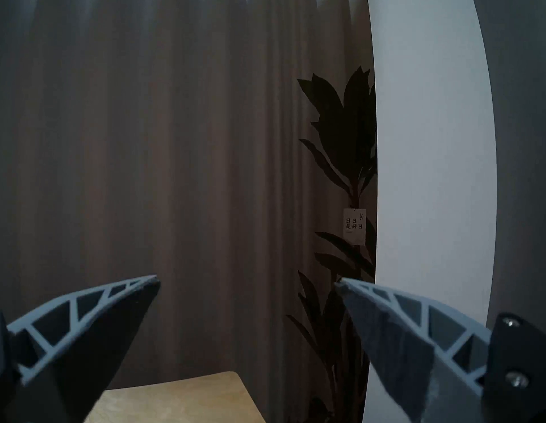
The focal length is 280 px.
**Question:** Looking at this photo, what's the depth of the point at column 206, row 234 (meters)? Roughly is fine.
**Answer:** roughly 1.02 m

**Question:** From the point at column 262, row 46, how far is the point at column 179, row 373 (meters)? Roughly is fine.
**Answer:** roughly 1.34 m

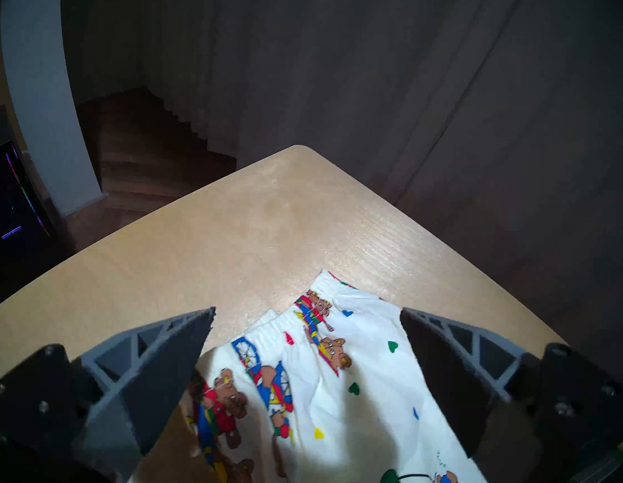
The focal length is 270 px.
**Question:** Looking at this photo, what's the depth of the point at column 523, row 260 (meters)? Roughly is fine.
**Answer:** roughly 0.76 m

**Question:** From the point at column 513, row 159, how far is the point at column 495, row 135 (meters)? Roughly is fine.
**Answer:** roughly 0.08 m

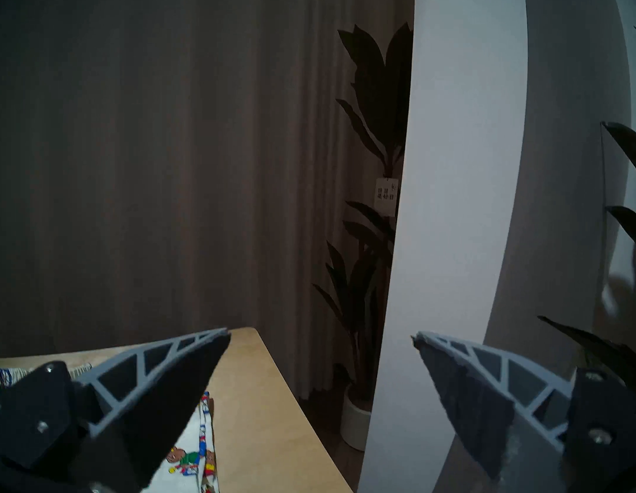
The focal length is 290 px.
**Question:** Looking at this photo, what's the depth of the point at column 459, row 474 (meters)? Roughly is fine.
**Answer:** roughly 0.44 m

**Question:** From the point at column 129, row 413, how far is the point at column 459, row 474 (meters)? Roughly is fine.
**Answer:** roughly 0.62 m

